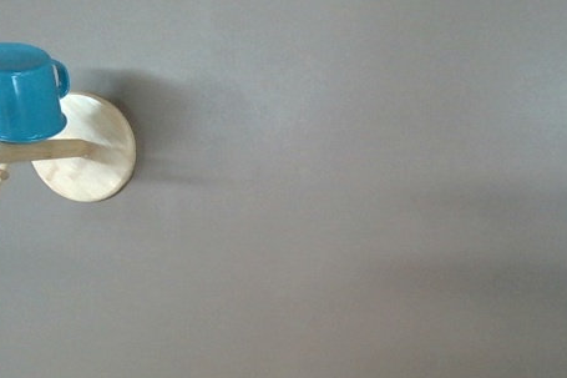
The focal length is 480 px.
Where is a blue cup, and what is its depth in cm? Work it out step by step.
Position in the image: (23, 85)
Opposite edges: (19, 44), (19, 141)
Span in the image = 141 − 44 = 97 px
Real span ≈ 9.0 cm
Distance from the camera = focal length × real span ÷ span in the image = 480 × 9.0 ÷ 97 = 44.5 cm
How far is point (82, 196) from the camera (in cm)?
59.0
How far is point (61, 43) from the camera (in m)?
0.567
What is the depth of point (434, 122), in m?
0.560
